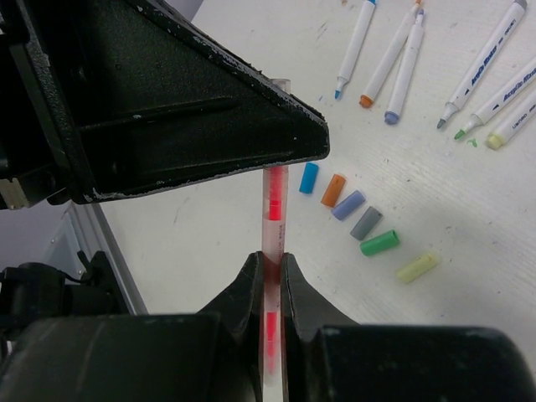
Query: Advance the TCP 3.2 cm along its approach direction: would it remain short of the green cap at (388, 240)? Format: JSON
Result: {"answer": true}
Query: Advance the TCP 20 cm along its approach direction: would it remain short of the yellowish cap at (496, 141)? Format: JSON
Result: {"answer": false}
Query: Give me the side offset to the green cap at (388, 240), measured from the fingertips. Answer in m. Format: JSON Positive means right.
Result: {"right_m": 0.093}
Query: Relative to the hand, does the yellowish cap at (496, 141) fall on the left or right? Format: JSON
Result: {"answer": "right"}
